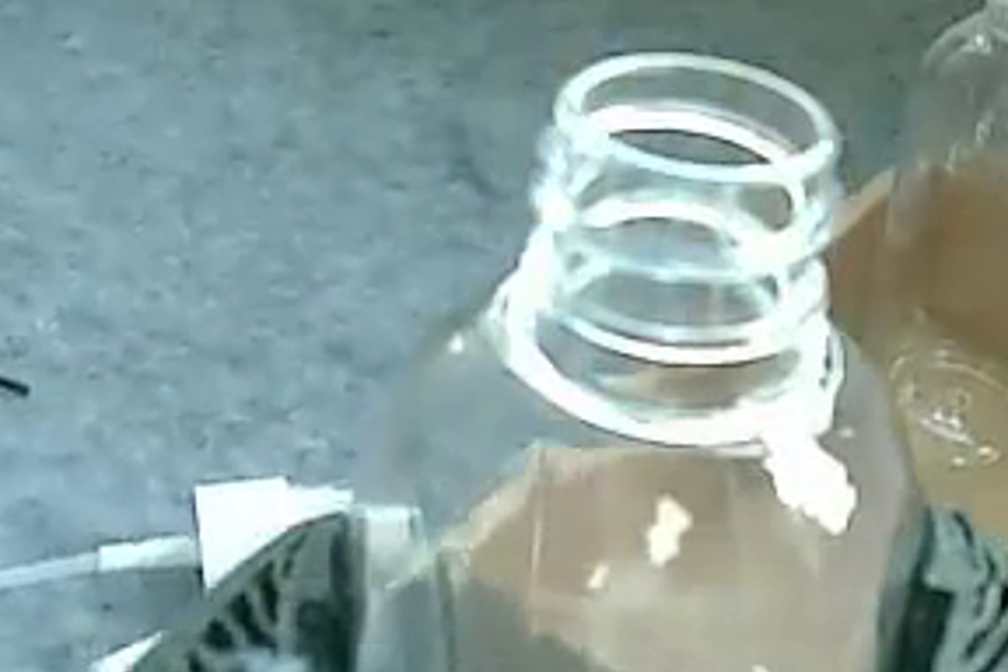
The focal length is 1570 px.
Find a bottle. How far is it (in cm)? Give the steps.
Position in the image: (642, 498)
Endpoints: (367, 564), (880, 595)
Apparent size = √((880 - 367)² + (595 - 564)²) = 514 px
True size ≈ 3.7 cm
Distance from the camera = focal length · true size / apparent size = 1570 · 3.7 / 514 = 11.3 cm
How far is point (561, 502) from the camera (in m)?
0.109
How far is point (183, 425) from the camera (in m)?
0.327
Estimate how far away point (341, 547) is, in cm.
11.6
